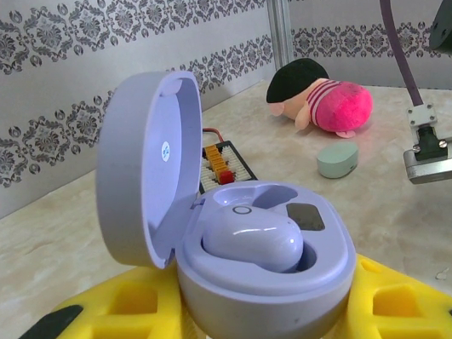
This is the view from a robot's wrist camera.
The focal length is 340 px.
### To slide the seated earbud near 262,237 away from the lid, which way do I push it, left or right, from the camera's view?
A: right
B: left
A

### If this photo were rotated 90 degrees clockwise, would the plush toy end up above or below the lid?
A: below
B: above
A

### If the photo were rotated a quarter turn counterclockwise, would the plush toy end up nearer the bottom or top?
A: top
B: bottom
A

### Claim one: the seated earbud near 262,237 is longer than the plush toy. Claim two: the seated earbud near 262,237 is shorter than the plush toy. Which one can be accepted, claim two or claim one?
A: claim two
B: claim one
A

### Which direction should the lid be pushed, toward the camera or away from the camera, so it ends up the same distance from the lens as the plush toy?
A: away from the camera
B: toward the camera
A

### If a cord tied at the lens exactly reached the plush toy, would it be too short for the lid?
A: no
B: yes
A

